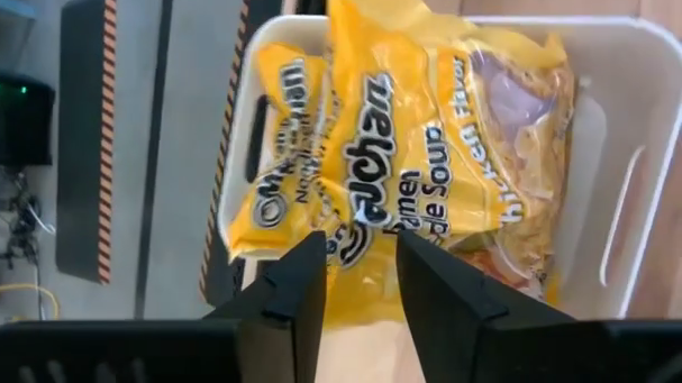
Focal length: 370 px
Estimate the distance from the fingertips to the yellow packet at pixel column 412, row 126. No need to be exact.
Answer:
The yellow packet at pixel column 412, row 126 is located 5 cm from the end effector's fingertips.
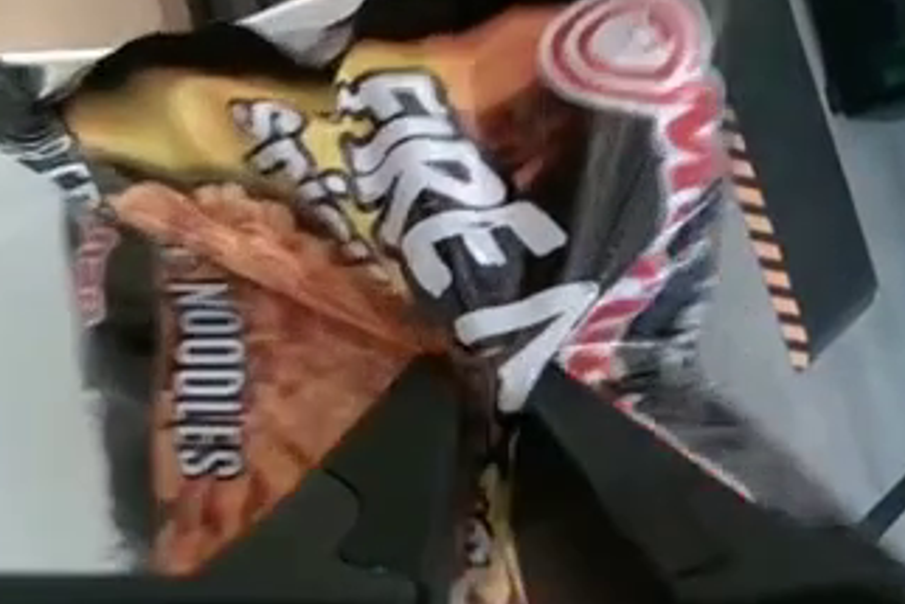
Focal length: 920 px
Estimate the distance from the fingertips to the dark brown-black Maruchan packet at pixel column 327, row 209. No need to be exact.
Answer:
The dark brown-black Maruchan packet at pixel column 327, row 209 is located 3 cm from the end effector's fingertips.
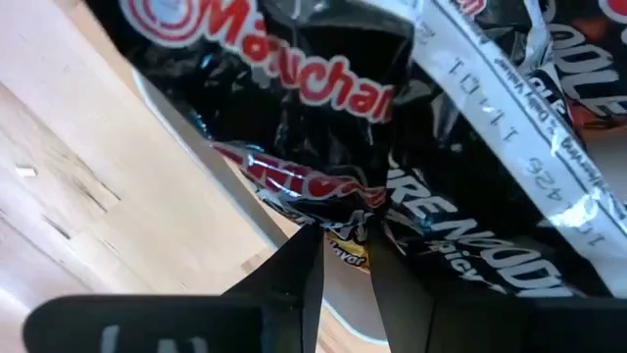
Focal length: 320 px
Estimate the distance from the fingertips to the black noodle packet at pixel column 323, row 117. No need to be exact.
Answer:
The black noodle packet at pixel column 323, row 117 is located 6 cm from the end effector's fingertips.
